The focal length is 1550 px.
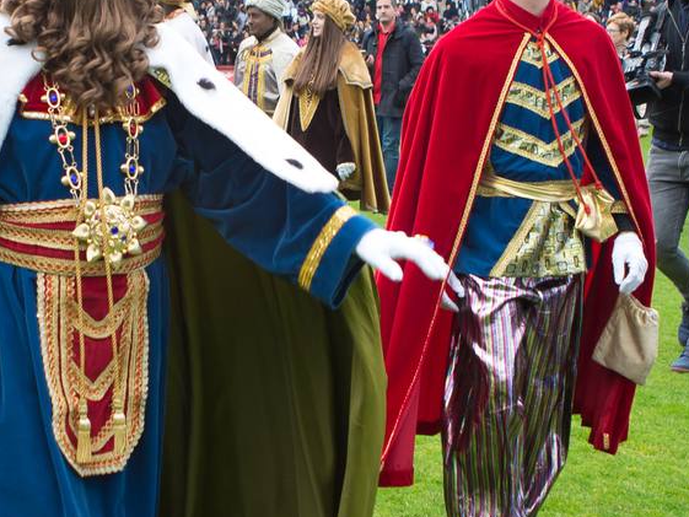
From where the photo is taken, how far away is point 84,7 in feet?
11.9

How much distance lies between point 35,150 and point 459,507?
1.99 m

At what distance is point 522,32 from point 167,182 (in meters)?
1.57

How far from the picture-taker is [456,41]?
4.93 metres

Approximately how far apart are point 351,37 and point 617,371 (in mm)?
6157

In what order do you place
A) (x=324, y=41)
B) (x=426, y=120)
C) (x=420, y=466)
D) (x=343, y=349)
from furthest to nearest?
1. (x=324, y=41)
2. (x=420, y=466)
3. (x=426, y=120)
4. (x=343, y=349)

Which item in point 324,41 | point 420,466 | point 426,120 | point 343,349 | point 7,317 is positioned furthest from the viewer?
point 324,41

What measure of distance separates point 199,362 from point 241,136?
877mm

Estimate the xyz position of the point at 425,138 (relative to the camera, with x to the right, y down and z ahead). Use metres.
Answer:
(0.26, -0.38, 4.96)

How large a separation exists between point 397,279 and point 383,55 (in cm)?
1004

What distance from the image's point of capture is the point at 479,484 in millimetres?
4903

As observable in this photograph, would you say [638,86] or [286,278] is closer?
[286,278]

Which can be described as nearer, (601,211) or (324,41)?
(601,211)

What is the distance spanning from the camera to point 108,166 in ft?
12.1

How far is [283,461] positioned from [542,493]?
3.45 ft

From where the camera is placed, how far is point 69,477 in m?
3.54

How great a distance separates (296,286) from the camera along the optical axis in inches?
164

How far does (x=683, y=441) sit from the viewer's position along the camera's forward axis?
6.64 metres

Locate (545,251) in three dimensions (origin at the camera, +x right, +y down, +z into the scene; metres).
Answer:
(0.64, -0.02, 4.88)

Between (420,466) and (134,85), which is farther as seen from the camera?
(420,466)

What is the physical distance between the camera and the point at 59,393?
3545 mm

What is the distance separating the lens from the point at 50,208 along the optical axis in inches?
142

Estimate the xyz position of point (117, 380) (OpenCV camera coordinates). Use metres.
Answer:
(-0.53, 0.29, 3.65)
